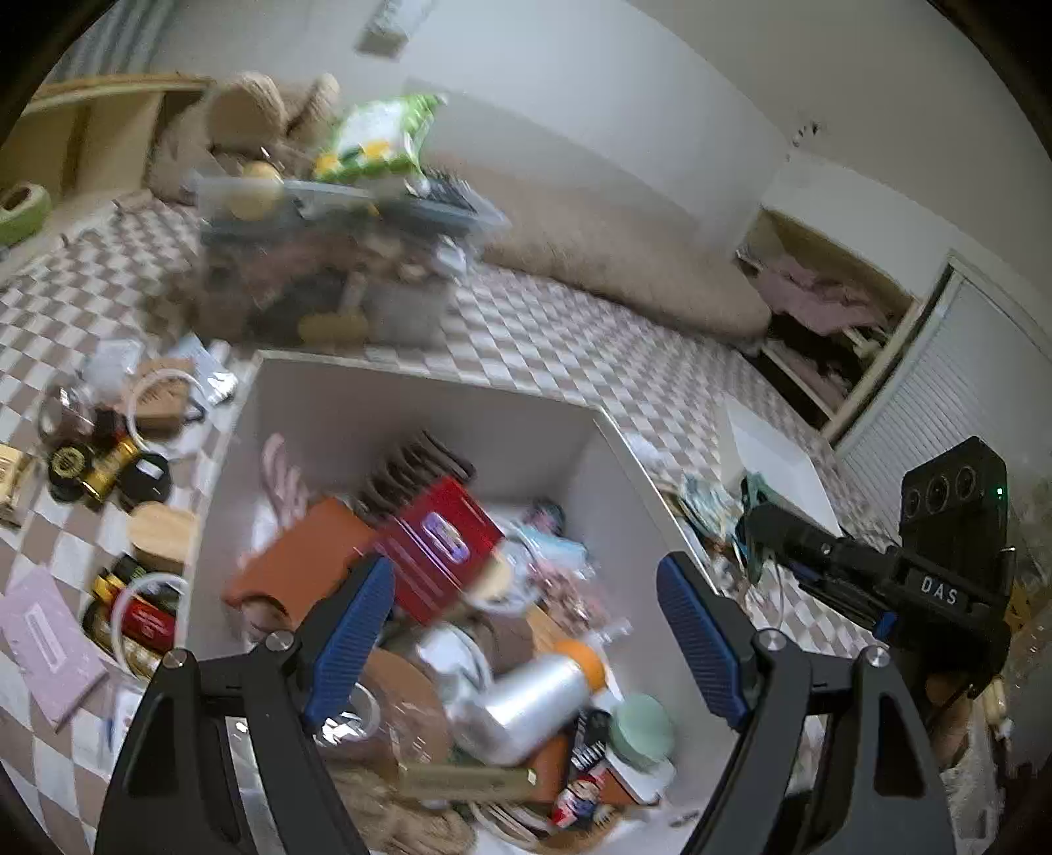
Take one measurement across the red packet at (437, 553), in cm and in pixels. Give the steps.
Actual span ~ 5.6 cm
Edge pixels: (402, 512), (465, 586)
Span in pixels = sqrt((465 - 402)**2 + (586 - 512)**2) = 97 px
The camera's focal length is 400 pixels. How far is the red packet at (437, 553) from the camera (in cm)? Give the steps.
Distance = focal length * actual span / span in pixels = 400 * 5.6 / 97 = 23.1 cm
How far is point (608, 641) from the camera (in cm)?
28.4
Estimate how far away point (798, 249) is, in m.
1.273
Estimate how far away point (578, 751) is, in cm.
17.9
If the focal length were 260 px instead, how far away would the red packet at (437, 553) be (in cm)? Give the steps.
Distance = focal length * actual span / span in pixels = 260 * 5.6 / 97 = 15.0 cm
